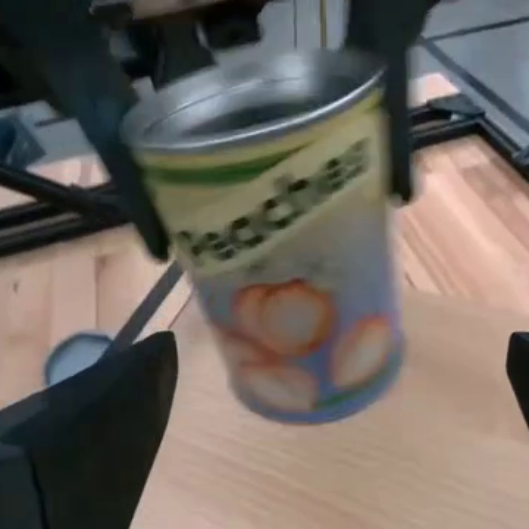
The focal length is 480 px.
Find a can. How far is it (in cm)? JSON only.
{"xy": [257, 138], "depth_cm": 10.3}
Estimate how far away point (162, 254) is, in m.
0.135
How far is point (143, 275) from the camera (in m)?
0.535
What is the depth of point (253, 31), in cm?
16.4
